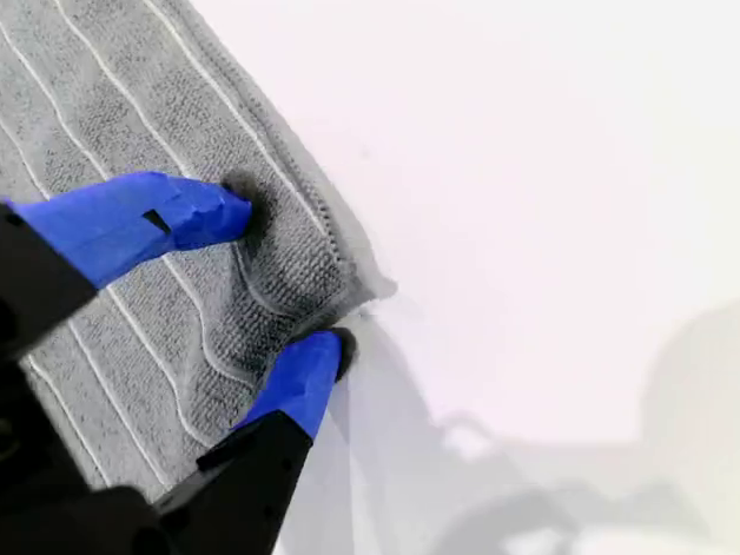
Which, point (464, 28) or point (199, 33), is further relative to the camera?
point (199, 33)

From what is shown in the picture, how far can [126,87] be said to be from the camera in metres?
0.185

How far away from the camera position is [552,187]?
0.402ft

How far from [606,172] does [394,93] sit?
0.058 metres

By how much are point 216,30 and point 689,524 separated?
0.604 ft

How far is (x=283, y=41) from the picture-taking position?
0.159 meters

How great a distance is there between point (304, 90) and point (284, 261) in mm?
51

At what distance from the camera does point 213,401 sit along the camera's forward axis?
0.168m

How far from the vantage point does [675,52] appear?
0.360 ft

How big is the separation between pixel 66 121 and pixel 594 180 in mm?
188

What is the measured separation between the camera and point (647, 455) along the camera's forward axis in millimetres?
114

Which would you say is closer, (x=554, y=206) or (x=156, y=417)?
(x=554, y=206)

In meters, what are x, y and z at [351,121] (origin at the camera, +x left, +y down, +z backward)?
(0.005, -0.043, -0.148)

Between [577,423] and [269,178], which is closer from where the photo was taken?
[577,423]

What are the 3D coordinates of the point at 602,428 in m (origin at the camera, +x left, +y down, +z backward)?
(-0.051, 0.033, -0.118)

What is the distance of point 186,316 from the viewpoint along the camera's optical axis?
17.5 cm

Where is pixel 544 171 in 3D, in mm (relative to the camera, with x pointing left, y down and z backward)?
(-41, -25, -123)

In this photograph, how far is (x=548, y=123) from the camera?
4.83 inches

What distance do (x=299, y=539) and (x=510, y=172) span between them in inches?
4.73

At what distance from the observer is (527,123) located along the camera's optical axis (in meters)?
0.125

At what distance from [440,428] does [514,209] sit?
5.8 centimetres
